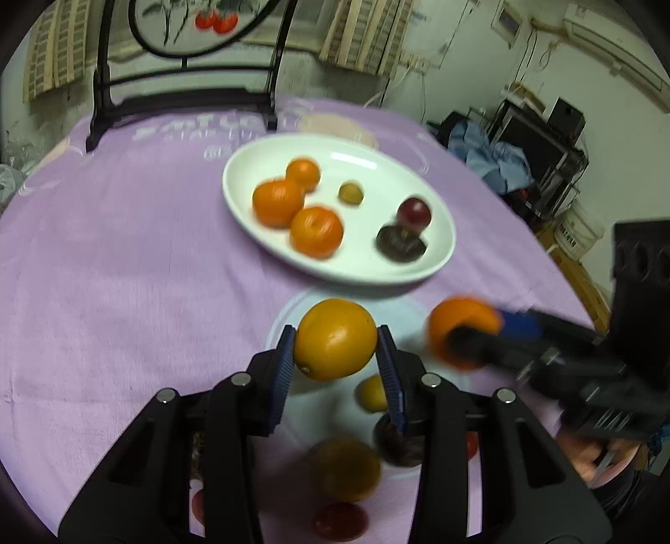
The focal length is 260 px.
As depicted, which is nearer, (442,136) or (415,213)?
(415,213)

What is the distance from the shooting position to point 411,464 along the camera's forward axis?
0.371ft

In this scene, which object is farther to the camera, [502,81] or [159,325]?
[502,81]

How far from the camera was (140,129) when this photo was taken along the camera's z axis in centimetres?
30.1

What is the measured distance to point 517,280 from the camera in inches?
11.30

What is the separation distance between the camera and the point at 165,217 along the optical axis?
204 millimetres

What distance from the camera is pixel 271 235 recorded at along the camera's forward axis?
0.21 meters

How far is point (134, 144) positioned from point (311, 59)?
89.5 cm

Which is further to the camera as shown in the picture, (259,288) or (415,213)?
(415,213)

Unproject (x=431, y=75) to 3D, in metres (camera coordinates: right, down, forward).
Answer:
(0.507, -0.999, 1.003)

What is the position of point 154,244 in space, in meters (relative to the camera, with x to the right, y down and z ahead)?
(-0.155, -0.019, 0.182)

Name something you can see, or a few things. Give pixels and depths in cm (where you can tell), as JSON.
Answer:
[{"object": "purple tablecloth", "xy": [125, 259], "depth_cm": 16.3}, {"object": "red plum", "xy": [413, 212], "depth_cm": 26.1}, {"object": "dark brown fruit", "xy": [400, 247], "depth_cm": 22.5}, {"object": "yellow fruit", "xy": [348, 469], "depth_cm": 9.5}, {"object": "small green-yellow fruit", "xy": [351, 193], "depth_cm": 27.0}, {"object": "white oval plate", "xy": [414, 268]}]

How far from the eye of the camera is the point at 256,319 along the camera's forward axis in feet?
0.56

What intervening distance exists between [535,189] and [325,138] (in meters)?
1.05

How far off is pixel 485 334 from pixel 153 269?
0.733 ft

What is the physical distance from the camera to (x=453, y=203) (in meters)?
0.37

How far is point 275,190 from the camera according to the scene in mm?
200

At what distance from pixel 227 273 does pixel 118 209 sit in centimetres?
15.3
